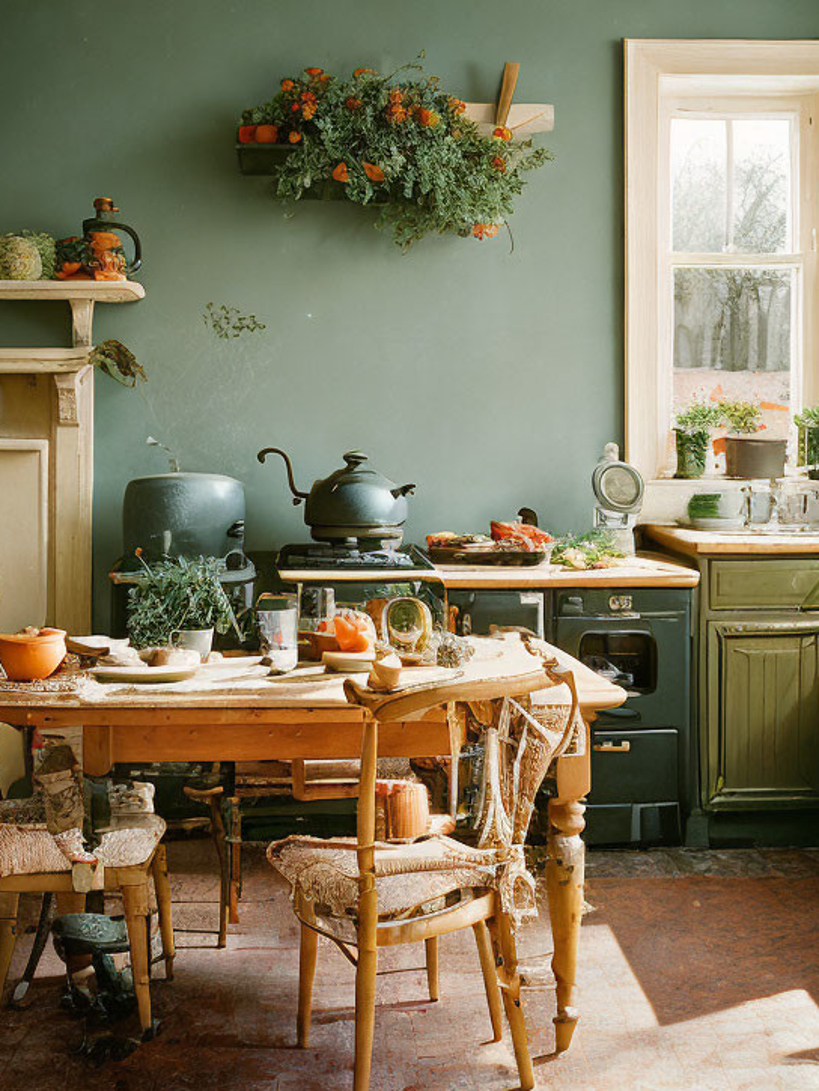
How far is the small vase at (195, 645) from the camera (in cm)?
286.9
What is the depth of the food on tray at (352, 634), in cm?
284.4
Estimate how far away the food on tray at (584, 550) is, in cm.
418.8
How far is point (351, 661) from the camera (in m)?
2.748
